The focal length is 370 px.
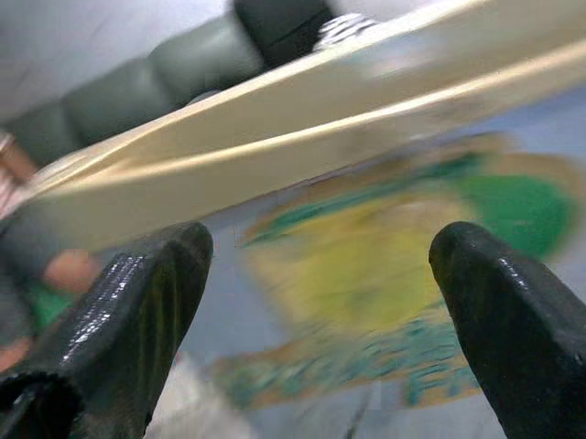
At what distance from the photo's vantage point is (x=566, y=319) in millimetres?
60

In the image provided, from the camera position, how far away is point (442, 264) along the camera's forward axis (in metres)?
0.098

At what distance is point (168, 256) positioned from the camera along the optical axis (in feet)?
0.251

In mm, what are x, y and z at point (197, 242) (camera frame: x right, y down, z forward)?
(-22, 6, 85)

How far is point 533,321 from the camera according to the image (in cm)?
6.3

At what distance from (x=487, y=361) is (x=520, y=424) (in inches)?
0.48

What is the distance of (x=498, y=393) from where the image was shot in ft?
0.222

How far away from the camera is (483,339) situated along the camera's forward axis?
0.077m

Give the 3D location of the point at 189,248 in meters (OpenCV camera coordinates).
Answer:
(-0.025, 0.008, 0.088)

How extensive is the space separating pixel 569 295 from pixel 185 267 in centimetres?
7.7

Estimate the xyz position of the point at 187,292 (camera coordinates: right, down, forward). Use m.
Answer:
(-0.026, 0.018, 0.089)

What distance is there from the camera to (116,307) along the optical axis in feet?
0.200

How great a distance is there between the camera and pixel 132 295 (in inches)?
2.50

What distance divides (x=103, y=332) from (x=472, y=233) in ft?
0.261

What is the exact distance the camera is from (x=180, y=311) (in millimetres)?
87

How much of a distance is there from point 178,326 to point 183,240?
20mm

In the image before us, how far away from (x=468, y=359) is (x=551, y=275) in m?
0.026
